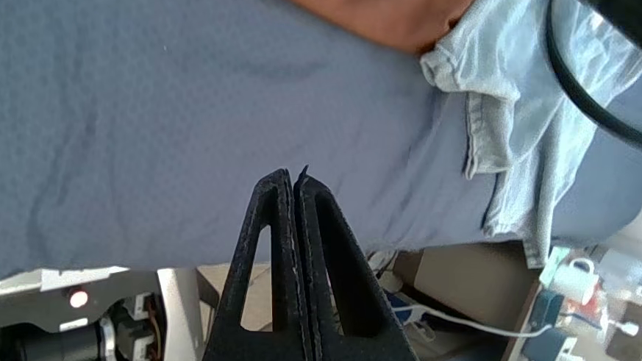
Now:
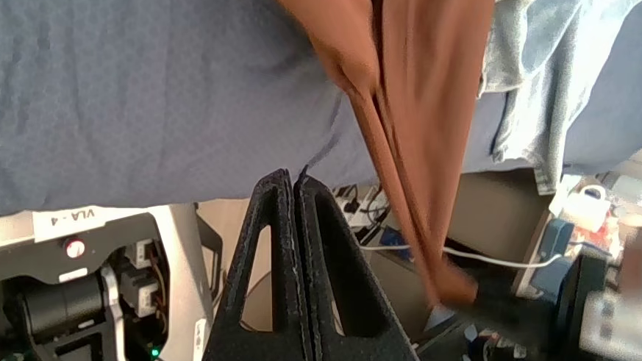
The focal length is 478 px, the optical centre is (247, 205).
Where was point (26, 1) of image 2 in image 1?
[80, 95]
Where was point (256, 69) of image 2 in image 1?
[269, 151]
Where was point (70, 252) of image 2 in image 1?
[73, 302]
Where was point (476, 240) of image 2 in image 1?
[468, 307]
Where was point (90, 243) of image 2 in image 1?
[92, 294]
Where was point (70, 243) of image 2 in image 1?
[74, 293]
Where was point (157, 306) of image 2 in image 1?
[151, 359]
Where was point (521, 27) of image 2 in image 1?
[507, 120]
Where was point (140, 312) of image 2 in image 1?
out of view
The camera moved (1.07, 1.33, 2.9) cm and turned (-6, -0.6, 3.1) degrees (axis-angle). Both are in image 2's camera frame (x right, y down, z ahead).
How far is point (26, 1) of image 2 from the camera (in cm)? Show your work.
In image 1: (80, 95)
Lens distortion: small
Without the rotation = (80, 95) rotated by (6, 0.6, -3.1) degrees = (74, 51)
Disparity in y = 51 - 1 = 50 px
Pixels from centre = 51 - 205 = -154 px
Depth = (focal length × move down - pixels from centre × move ahead) / disparity = (478 × 1.33 - (-154) × 2.9) / 50 = (635.74 - (-446.6)) / 50 = 1082.34 / 50 = 21.6 cm
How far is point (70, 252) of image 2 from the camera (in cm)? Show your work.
In image 1: (73, 302)
Lens distortion: small
Without the rotation = (73, 302) rotated by (6, 0.6, -3.1) degrees = (85, 259)
Disparity in x = 85 - 70 = 15 px
Pixels from centre = 85 - 247 = -162 px
Depth = (focal length × move right - pixels from centre × move ahead) / disparity = (478 × 1.07 - (-162) × 2.9) / 15 = (511.46 - (-469.8)) / 15 = 981.26 / 15 = 65.4 cm
